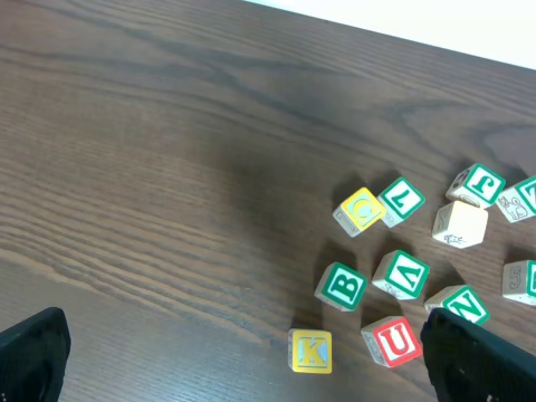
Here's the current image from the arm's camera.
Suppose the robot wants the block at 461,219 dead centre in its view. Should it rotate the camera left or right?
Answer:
right
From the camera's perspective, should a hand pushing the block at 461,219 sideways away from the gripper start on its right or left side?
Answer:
left
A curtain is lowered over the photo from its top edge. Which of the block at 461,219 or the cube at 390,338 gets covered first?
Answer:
the block
